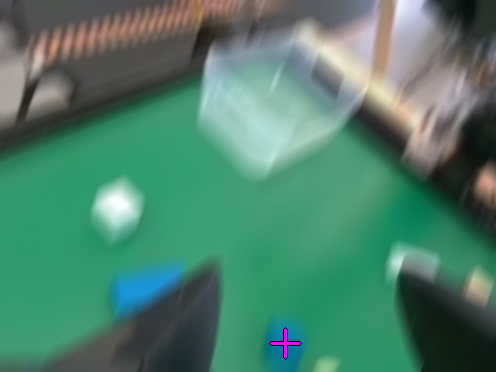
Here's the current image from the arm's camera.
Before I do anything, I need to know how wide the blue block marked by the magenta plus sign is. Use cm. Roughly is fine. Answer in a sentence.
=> To grasp the blue block marked by the magenta plus sign, the gripper must open about 4 centimeters.
